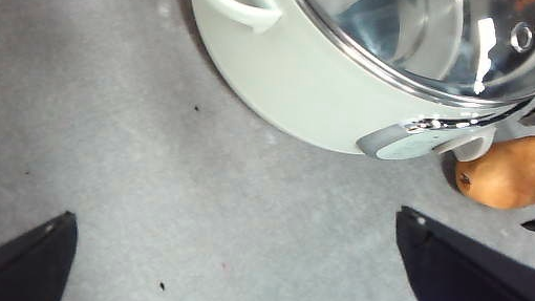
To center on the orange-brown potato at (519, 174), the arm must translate right.
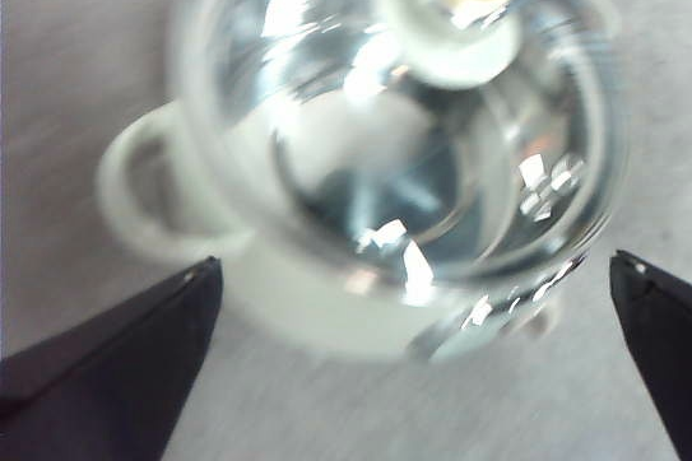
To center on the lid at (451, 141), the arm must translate right.
